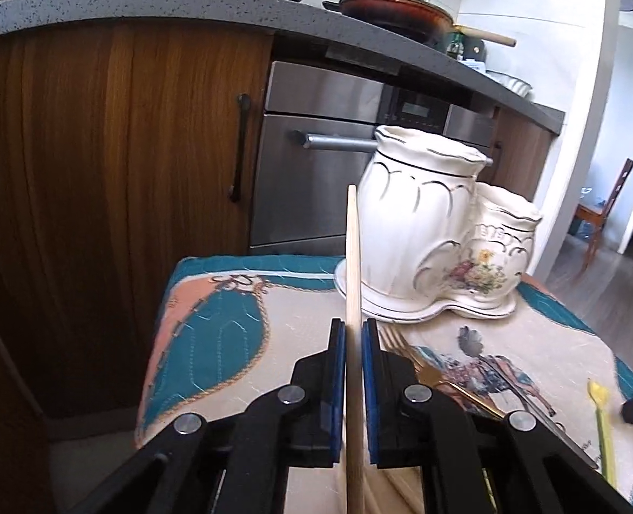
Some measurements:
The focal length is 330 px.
Query: Which is closer to the camera if you compare pixel <564, 6> and pixel <589, 340>?
[A] pixel <589, 340> [B] pixel <564, 6>
Result: A
Query: Check which of pixel <600, 164> and pixel <266, 154> is farther from the camera.
[A] pixel <266, 154> [B] pixel <600, 164>
Result: B
Query: Tell me how far it is between pixel <564, 6> and pixel <589, 340>.
[A] 1.225 metres [B] 2.522 metres [C] 10.696 metres [D] 5.194 metres
Result: A
Query: Can you tell how far pixel <69, 320> is from the camera?
[A] 0.131 metres [B] 0.231 metres [C] 0.075 metres [D] 0.406 metres
Result: D
Query: In terms of depth, which comes first from the camera: pixel <372, 67> or pixel <375, 407>?
[A] pixel <375, 407> [B] pixel <372, 67>
Result: A
Query: How far off is pixel <375, 407> from pixel <69, 320>?
[A] 0.250 metres [B] 0.527 metres
Result: B
